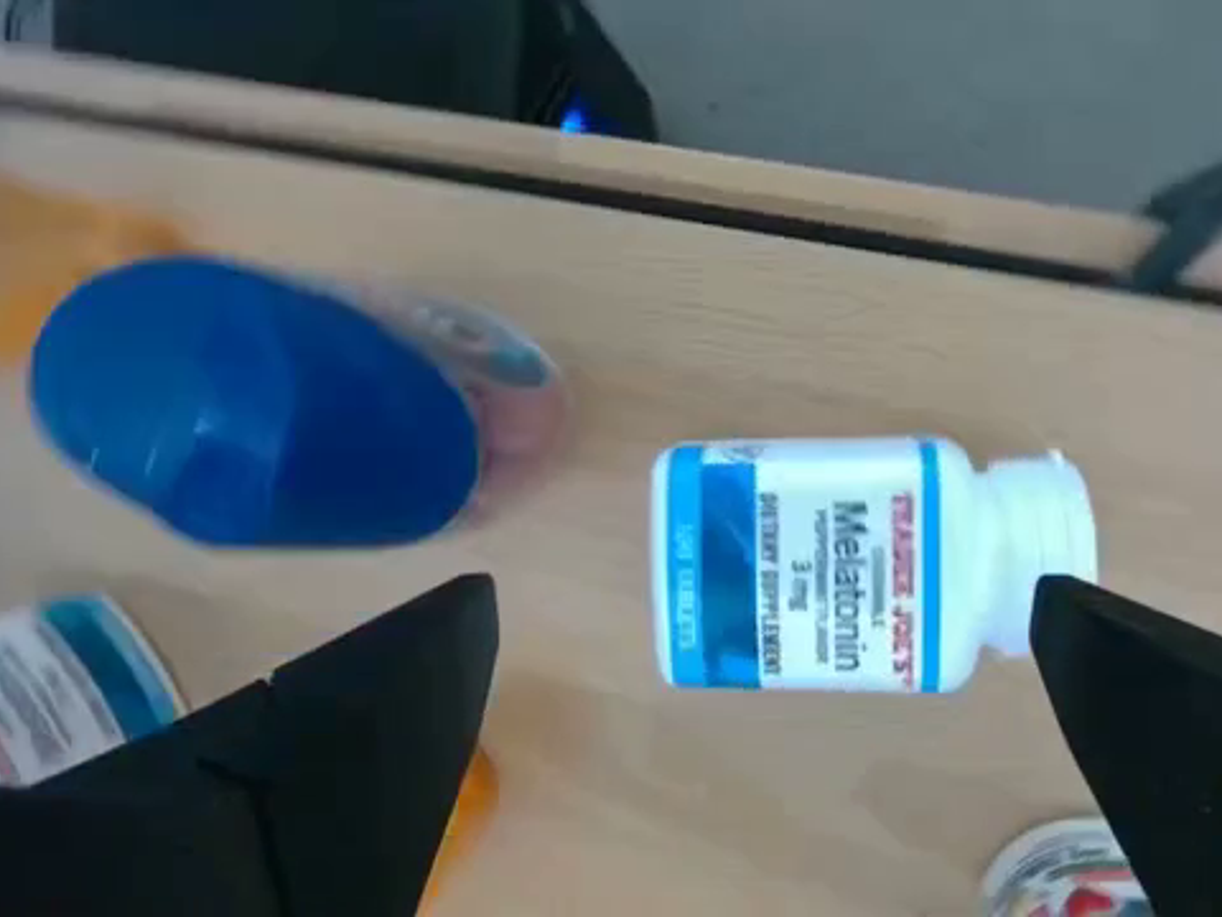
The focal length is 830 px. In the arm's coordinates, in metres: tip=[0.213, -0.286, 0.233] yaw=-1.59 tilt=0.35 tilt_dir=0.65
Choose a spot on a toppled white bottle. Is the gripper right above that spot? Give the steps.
Toppled white bottle: at (851, 561)
Spot straight below the gripper: (810, 539)
Gap right in the image ≈ 0.008 m
Gap up in the image ≈ -0.004 m
Image right, in the arm's axes = (cos(yaw), sin(yaw)) = (cos(-1.59), sin(-1.59)) = (-0.019, -1.000)
Image up, in the arm's axes = (-sin(yaw), cos(yaw)) = (1.000, -0.019)
Move = gap right × image right + gap up × image up = 0.008 × (-0.019, -1.000) + (-0.004) × (1.000, -0.019) = (-0.004, -0.008) m
Goal = tip + move = (0.213, -0.286) + (-0.004, -0.008) = (0.209, -0.294) m
Distance to move = √((-0.004)² + (-0.008)²) = 0.009 m
Lined up (within 0.02 m)? 0.009 < 0.02, so yes
